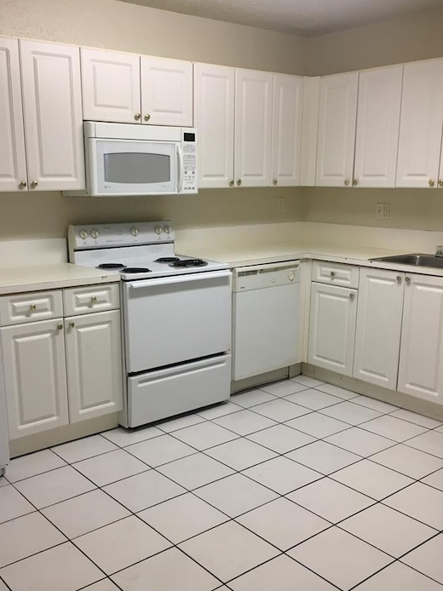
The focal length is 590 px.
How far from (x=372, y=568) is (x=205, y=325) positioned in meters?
1.71

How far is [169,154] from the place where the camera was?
351cm

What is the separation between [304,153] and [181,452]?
7.61 feet

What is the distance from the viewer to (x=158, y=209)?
12.9 ft

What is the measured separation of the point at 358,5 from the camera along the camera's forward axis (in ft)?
12.0

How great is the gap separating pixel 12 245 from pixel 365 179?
2253 mm

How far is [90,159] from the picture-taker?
10.5ft

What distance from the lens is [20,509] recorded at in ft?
8.31

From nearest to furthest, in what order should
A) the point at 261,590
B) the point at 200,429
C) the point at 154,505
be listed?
the point at 261,590
the point at 154,505
the point at 200,429

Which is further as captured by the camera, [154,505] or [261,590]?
[154,505]

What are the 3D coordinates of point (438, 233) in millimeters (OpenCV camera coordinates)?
(1406, -399, 3891)

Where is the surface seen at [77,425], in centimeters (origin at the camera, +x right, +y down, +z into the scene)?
(-79, 71, 321)

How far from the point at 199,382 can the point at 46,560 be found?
1532 mm

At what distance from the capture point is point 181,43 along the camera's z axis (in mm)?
3822

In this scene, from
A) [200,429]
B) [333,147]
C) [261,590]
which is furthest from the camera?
[333,147]

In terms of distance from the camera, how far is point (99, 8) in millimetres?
3442

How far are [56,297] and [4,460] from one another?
82 cm

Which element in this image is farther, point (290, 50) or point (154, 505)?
point (290, 50)

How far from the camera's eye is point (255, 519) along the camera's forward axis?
248 centimetres

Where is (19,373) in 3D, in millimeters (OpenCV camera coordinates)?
(-1000, 385, 2897)

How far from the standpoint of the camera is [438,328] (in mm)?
3373

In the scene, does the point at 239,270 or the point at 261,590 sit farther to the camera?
the point at 239,270

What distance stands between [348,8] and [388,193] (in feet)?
3.96
